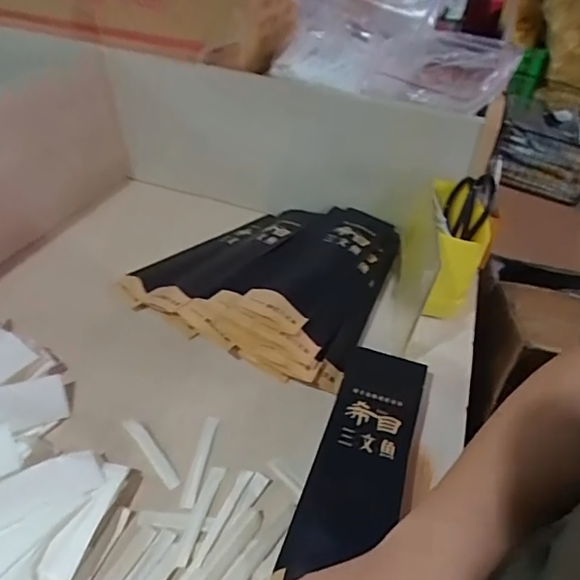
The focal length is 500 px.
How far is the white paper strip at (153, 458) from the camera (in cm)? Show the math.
Endpoints: (128, 419), (176, 486)
Real size ≈ 7.6 cm
Size in pixels = sqrt((176 - 128)^2 + (486 - 419)^2) = 82 px
Depth = focal length * real size / size in pixels = 500 * 7.6 / 82 = 46.3 cm
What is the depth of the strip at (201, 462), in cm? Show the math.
Endpoints: (212, 417), (184, 508)
Real size ≈ 8.8 cm
Size in pixels = sqrt((212 - 184)^2 + (508 - 417)^2) = 95 px
Depth = focal length * real size / size in pixels = 500 * 8.8 / 95 = 46.3 cm
